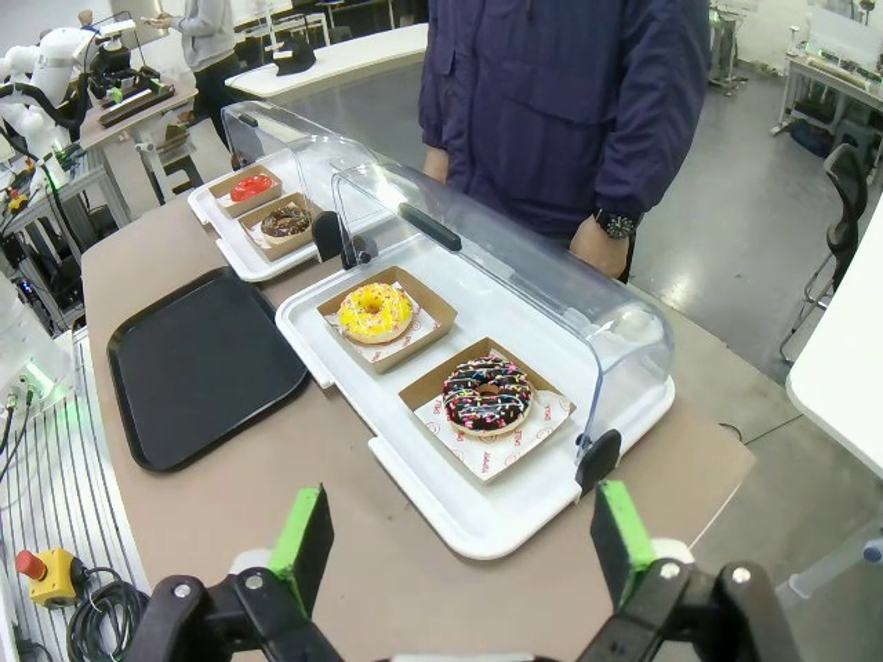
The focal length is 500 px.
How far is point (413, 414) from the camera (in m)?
0.526
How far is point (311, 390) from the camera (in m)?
0.585
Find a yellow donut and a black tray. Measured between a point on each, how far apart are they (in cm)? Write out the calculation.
Yellow donut: pixel (375, 311), depth ≈ 63.6 cm
Black tray: pixel (203, 362), depth ≈ 64.3 cm
Difference in the image plane ≈ 25.8 cm
Depth difference = 64.3 − 63.6 = 0.7 cm
Total distance = √(difference in the image plane² + depth difference²) = √(25.8² + 0.7²) = 25.8 cm
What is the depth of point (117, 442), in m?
0.556
